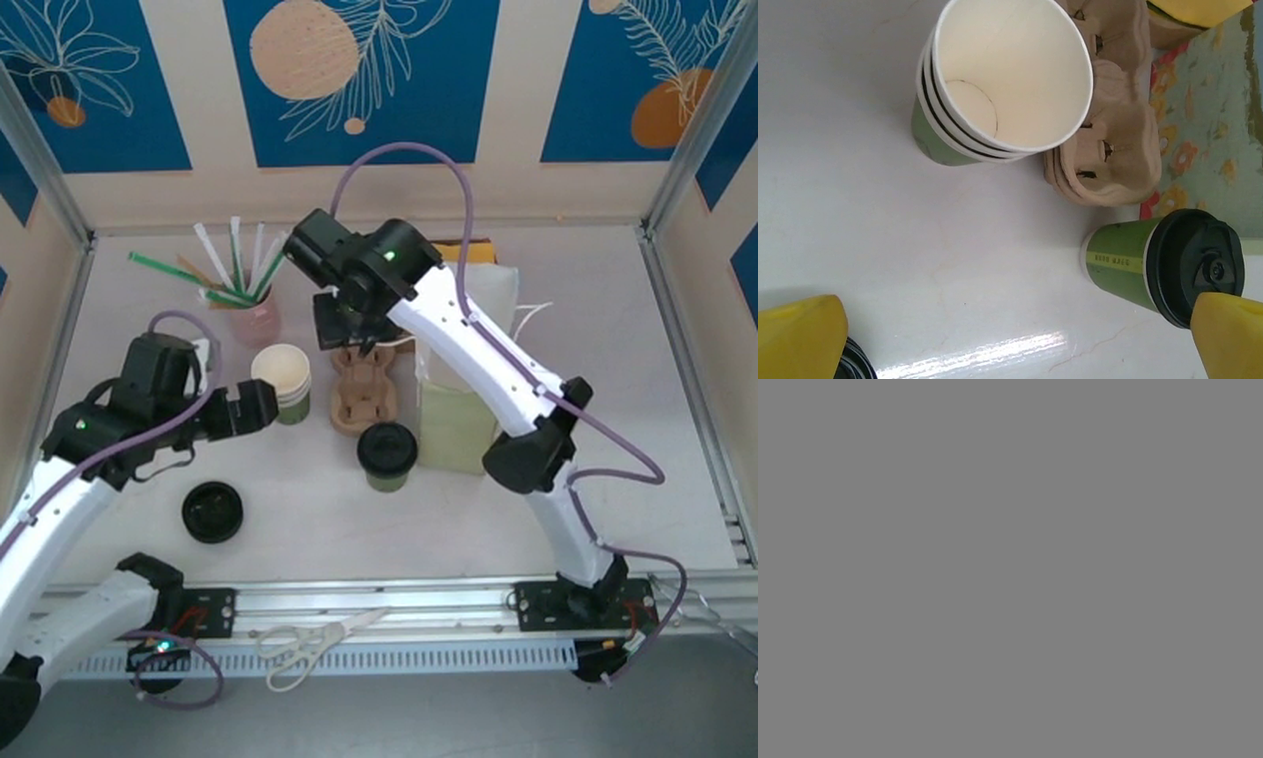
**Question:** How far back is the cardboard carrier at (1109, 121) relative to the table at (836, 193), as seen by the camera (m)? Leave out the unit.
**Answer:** 0.074

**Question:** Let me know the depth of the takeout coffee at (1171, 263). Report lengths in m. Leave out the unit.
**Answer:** 0.239

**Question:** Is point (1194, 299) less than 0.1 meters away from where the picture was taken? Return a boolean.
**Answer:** false

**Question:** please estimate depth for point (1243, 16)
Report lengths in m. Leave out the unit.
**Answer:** 0.292

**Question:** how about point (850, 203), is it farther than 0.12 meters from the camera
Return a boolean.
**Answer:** true

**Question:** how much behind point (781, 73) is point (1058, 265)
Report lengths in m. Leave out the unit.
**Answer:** 0.083

